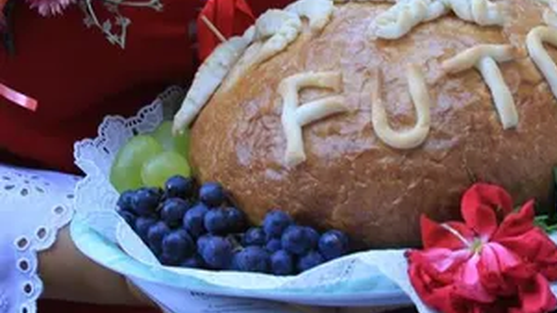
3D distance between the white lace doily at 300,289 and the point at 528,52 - 22.6 cm
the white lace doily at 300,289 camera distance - 107.2 cm
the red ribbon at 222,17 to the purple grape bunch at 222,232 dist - 15.8 cm
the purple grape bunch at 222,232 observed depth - 113.1 cm
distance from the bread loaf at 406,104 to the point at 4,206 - 26.4 cm
